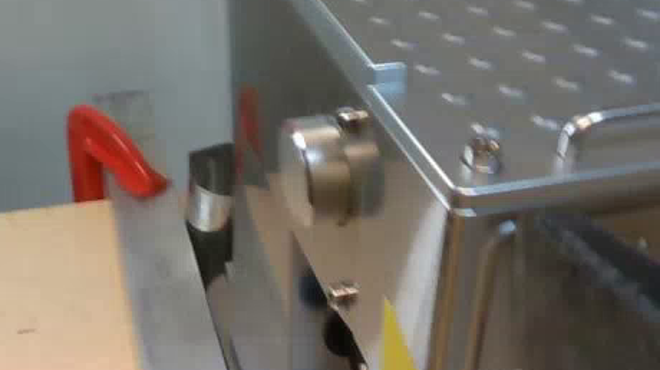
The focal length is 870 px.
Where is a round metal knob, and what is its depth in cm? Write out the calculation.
Location: (326, 152)
Edge pixels: (325, 115), (333, 219)
Size in pixels = √((333 − 325)² + (219 − 115)²) = 104 px
True size ≈ 3.5 cm
Distance from the camera = focal length × true size / size in pixels = 870 × 3.5 / 104 = 29.3 cm
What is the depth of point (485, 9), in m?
0.299
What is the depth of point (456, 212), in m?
0.214
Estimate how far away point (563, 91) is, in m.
0.250
